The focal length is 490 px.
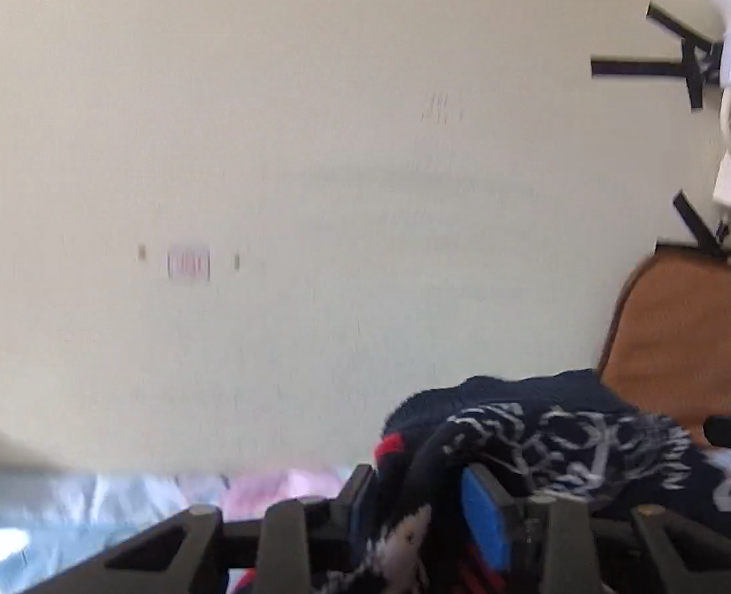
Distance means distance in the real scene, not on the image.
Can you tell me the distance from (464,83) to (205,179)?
8.09 inches

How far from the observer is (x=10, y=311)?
0.347 meters

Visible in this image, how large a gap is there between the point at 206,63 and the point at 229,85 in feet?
0.085

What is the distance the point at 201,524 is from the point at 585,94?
16.13 inches

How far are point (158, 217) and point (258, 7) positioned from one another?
0.171 meters

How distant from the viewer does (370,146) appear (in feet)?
1.168

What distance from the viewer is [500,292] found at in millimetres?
404

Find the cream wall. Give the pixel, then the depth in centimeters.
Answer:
[283, 139], 34.7 centimeters

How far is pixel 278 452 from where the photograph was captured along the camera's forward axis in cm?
42.1

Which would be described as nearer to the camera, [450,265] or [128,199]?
[128,199]

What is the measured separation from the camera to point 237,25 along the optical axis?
0.315m

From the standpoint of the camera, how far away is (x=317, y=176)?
35.8 centimetres

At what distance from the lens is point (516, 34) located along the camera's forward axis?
13.44 inches

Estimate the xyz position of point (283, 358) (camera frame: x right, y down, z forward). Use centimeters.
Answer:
(-6.7, 4.9, 39.6)

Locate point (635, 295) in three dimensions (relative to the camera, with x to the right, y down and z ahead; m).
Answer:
(0.241, -0.007, 0.398)

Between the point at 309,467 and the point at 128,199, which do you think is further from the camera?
the point at 309,467

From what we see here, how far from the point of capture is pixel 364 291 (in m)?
0.389
